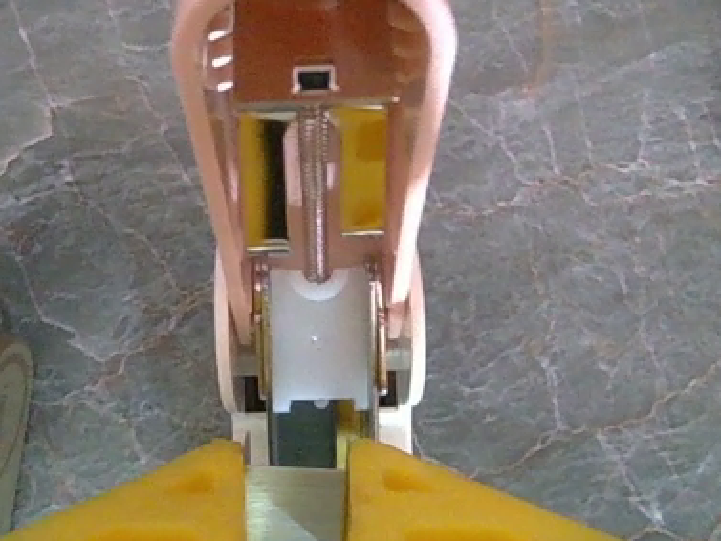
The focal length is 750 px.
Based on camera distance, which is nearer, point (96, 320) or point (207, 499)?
point (207, 499)

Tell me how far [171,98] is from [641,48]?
0.075m

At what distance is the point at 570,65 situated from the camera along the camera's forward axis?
0.119 meters

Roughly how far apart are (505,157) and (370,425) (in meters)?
0.048

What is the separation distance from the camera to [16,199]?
0.115m

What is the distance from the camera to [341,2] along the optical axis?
61mm

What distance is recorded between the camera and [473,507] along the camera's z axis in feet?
0.251

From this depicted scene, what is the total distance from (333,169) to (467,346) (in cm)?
5.4

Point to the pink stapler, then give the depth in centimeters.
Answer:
(305,35), 6.3 centimeters

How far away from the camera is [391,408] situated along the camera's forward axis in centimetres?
10.9

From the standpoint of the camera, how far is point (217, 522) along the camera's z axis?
2.83 inches

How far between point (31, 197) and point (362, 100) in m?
0.072

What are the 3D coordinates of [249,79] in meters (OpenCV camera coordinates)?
(-0.010, -0.017, 0.064)

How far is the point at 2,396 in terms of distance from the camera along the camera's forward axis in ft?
0.349

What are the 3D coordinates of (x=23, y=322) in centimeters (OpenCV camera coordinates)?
(-5.5, 0.8, 11.8)

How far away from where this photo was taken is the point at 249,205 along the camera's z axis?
83 mm

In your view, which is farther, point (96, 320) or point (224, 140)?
point (96, 320)
